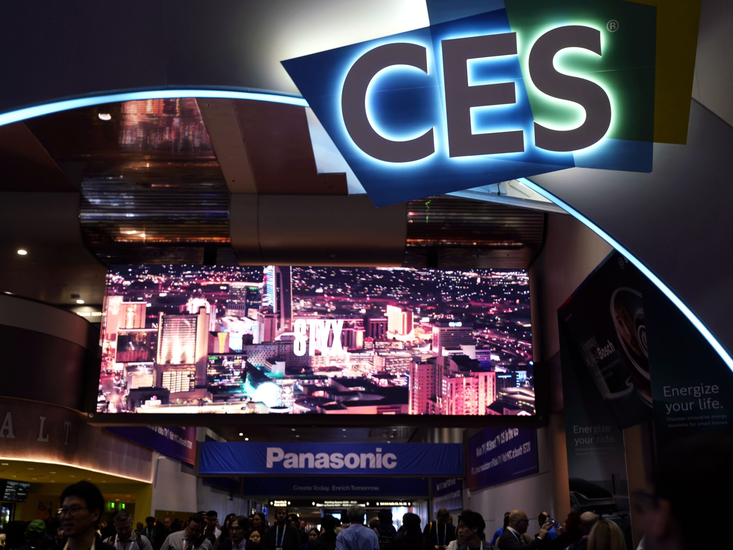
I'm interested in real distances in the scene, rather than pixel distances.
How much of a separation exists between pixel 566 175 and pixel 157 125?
20.9ft

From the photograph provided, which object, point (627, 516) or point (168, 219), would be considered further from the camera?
point (168, 219)

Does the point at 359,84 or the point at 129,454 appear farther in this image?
the point at 129,454

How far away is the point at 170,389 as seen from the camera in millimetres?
10082

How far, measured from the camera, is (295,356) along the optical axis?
10.3 meters

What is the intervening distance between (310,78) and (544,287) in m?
8.05

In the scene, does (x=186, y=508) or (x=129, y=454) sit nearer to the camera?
(x=129, y=454)

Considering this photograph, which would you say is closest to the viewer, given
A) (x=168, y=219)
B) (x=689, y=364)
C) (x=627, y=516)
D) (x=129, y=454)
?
(x=689, y=364)

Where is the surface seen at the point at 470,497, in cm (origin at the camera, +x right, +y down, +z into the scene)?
(220, 471, 1479)

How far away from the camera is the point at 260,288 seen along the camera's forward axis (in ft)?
34.4

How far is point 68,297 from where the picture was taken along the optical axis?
1302 cm

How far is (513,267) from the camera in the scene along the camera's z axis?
444 inches

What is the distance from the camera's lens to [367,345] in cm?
1034

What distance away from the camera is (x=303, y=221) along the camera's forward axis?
10.2 m

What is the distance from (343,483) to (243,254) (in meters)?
8.80

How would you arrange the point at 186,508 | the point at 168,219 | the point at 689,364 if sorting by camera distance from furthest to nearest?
1. the point at 186,508
2. the point at 168,219
3. the point at 689,364

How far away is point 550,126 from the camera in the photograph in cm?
312

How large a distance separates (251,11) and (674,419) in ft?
11.8

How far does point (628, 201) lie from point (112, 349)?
864 cm

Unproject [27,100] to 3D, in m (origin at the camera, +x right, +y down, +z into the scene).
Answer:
(-1.54, -0.79, 3.14)

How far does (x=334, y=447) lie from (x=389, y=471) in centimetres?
116

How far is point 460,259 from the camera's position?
1088 cm

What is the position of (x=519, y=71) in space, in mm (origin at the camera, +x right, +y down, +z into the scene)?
(683, -907, 3128)
